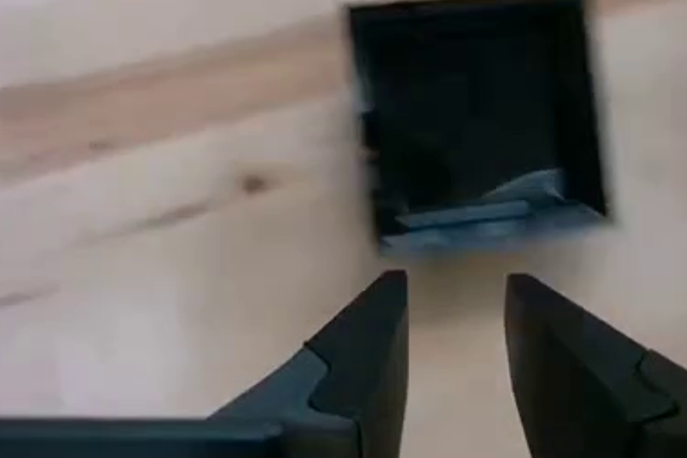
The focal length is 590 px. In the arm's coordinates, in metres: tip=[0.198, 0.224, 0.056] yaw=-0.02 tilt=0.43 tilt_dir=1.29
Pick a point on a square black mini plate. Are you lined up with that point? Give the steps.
Square black mini plate: pixel (477, 106)
Spot straight below the gripper: (428, 283)
Offset right in the picture ~ 0.013 m
Offset up in the picture ~ 0.048 m
Picture right, in the arm's axes = (cos(yaw), sin(yaw)) = (cos(-0.02), sin(-0.02)) = (1.000, -0.020)
Picture up, in the arm's axes = (-sin(yaw), cos(yaw)) = (0.020, 1.000)
Move = offset right * picture right + offset up * picture up = 0.013 * (1.000, -0.020) + 0.048 * (0.020, 1.000) = (0.014, 0.048) m
Target = tip + move = (0.198, 0.224) + (0.014, 0.048) = (0.212, 0.272) m
Length of the move = sqrt(0.014**2 + 0.048**2) = 0.050 m
Lined up (within 0.02 m)? 0.050 >= 0.02, so no
